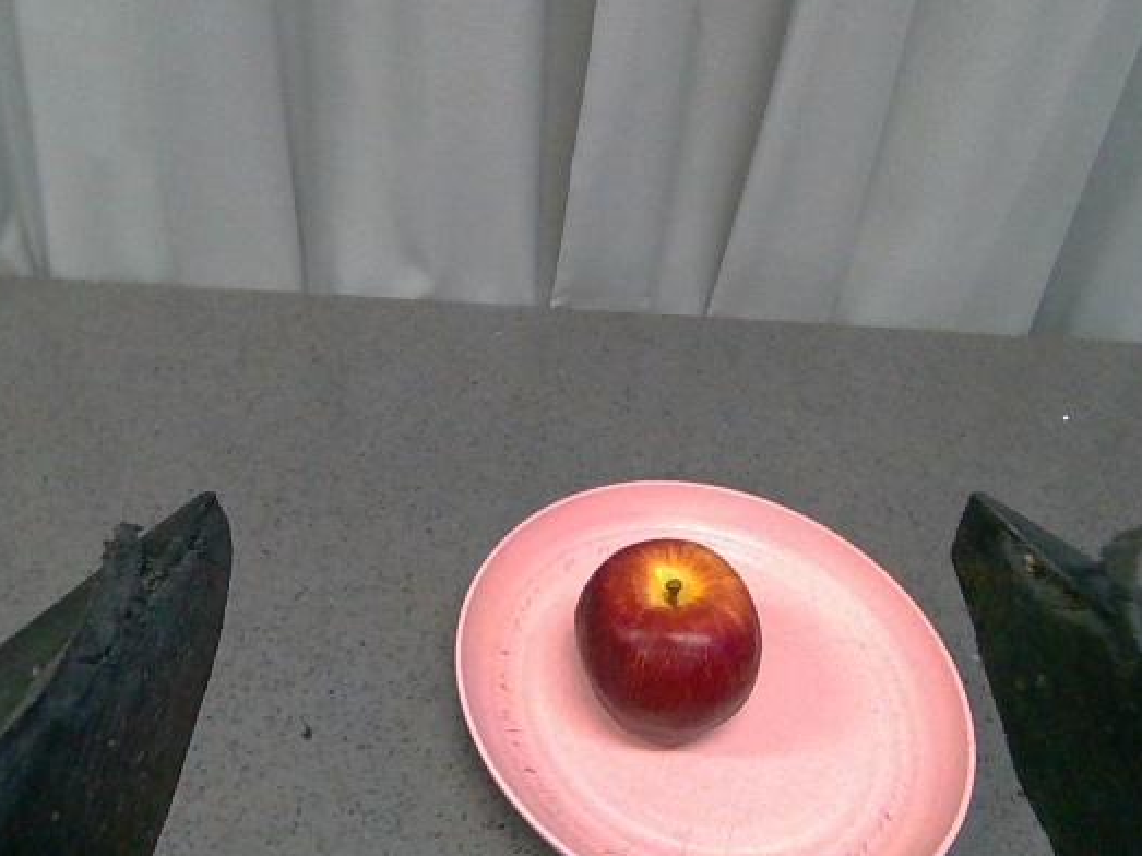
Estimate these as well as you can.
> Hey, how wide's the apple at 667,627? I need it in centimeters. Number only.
7
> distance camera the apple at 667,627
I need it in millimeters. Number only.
347
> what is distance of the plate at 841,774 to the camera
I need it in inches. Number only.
15
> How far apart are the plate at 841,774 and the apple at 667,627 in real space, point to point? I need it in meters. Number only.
0.11
